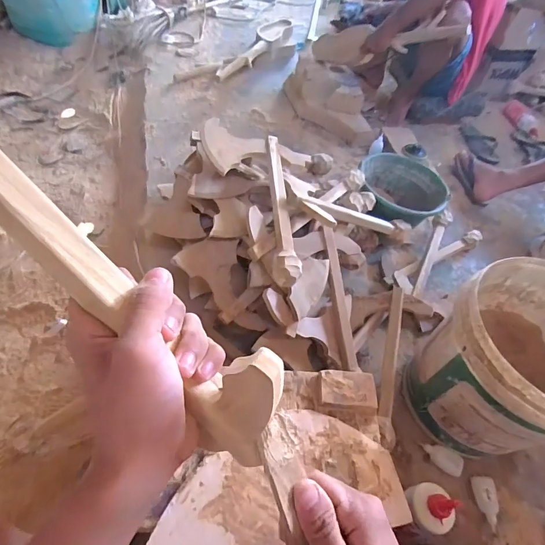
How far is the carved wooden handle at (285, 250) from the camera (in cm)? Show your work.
Edge pixels: (276, 138), (282, 289)
True size ≈ 31.8 cm
Size in the image = √((282 - 276)² + (289 - 138)²) = 151 px
Focal length ≈ 360 px
Distance from the camera = focal length · true size / size in the image = 360 · 31.8 / 151 = 75.8 cm
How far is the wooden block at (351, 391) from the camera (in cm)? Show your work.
Edge pixels: (319, 385), (376, 393)
True size ≈ 9.8 cm
Size in the image = √((376 - 319)² + (393 - 385)²) = 58 px
Distance from the camera = focal length · true size / size in the image = 360 · 9.8 / 58 = 60.8 cm
